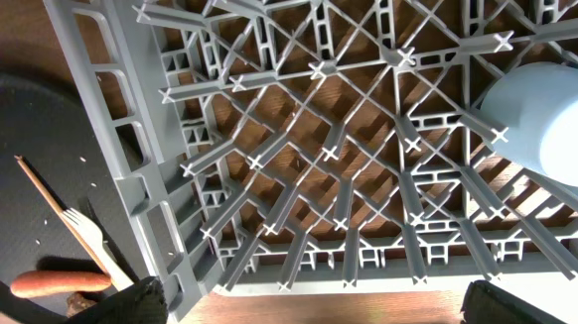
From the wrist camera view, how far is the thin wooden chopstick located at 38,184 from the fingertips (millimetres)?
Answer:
429 millimetres
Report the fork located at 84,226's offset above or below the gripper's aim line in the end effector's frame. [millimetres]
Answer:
Down 141 millimetres
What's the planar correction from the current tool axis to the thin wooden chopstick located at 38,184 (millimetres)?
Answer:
Left 327 millimetres, then down 92 millimetres
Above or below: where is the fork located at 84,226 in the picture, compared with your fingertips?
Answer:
Above
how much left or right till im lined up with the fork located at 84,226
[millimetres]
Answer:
Left 278 millimetres
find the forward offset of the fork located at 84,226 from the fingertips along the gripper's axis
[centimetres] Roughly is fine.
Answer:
25 centimetres
